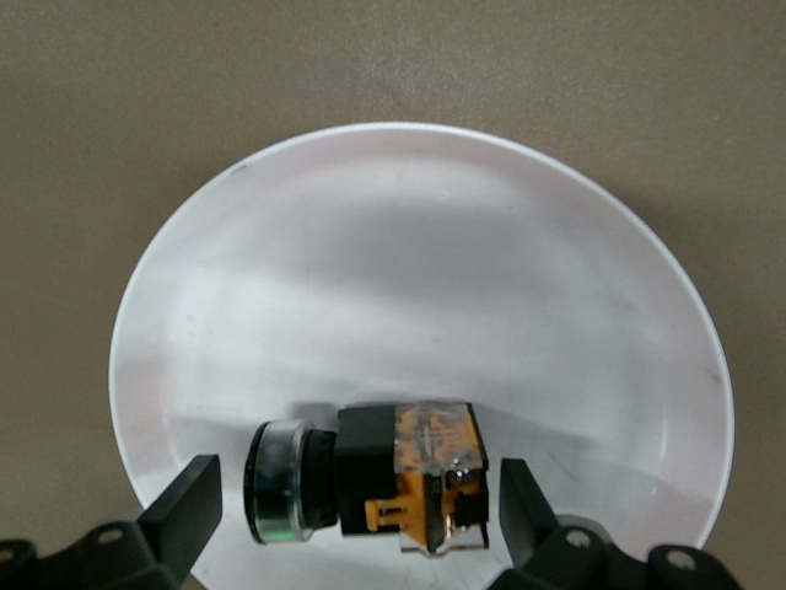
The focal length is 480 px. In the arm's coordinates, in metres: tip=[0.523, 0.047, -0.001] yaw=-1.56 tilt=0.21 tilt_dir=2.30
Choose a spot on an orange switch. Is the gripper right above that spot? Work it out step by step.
Orange switch: pixel (380, 481)
Going straight down, the gripper lands at: (364, 470)
Offset right in the image ≈ 0.011 m
Offset up in the image ≈ 0.020 m, after correcting for the viewing angle (in raw pixels, the point is below the landing spot)
Image right, in the arm's axes = (cos(yaw), sin(yaw)) = (cos(-1.56), sin(-1.56)) = (0.011, -1.000)
Image up, in the arm's axes = (-sin(yaw), cos(yaw)) = (1.000, 0.011)
Move = offset right × image right + offset up × image up = 0.011 × (0.011, -1.000) + 0.020 × (1.000, 0.011) = (0.020, -0.011) m
Goal = tip + move = (0.523, 0.047) + (0.020, -0.011) = (0.543, 0.036) m
Length of the move = √(0.020² + (-0.011)²) = 0.023 m
Lined up (within 0.02 m)? 0.023 ≥ 0.02, so no
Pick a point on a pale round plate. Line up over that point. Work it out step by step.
Pale round plate: pixel (405, 271)
Going straight down, the gripper lands at: (364, 470)
Offset right in the image ≈ 0.014 m
Offset up in the image ≈ 0.070 m
Image right, in the arm's axes = (cos(yaw), sin(yaw)) = (cos(-1.56), sin(-1.56)) = (0.011, -1.000)
Image up, in the arm's axes = (-sin(yaw), cos(yaw)) = (1.000, 0.011)
Move = offset right × image right + offset up × image up = 0.014 × (0.011, -1.000) + 0.070 × (1.000, 0.011) = (0.070, -0.013) m
Goal = tip + move = (0.523, 0.047) + (0.070, -0.013) = (0.593, 0.034) m
Length of the move = √(0.070² + (-0.013)²) = 0.071 m
Lined up already (within 0.02 m)? 0.071 ≥ 0.02, so no
